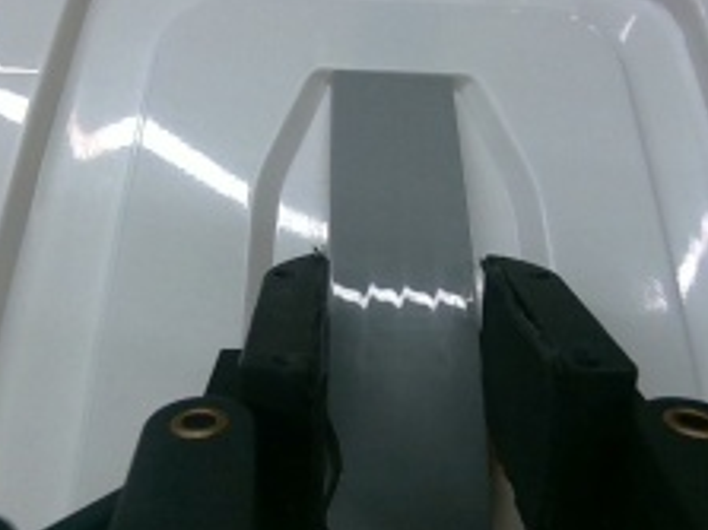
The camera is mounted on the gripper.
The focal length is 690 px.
Please report the distance between the lens and pixel 452,442.
A. 5cm
B. 2cm
C. 19cm
D. 10cm
=> D
Quick one: pixel 382,315 nearer the lens than pixel 604,477?
A. No
B. Yes
=> A
What depth does the camera see pixel 471,350 at?
A. 4cm
B. 6cm
C. 17cm
D. 10cm
=> D
Tell me the distance from the camera to pixel 471,407.
A. 10cm
B. 7cm
C. 4cm
D. 5cm
=> A
How distant is pixel 452,442 from pixel 382,315?
A. 5cm
B. 2cm
=> B
Tell me the distance between pixel 604,477 and pixel 471,350.
A. 5cm
B. 3cm
=> B
Let me know the depth of pixel 407,306.
A. 3cm
B. 22cm
C. 11cm
D. 5cm
=> C
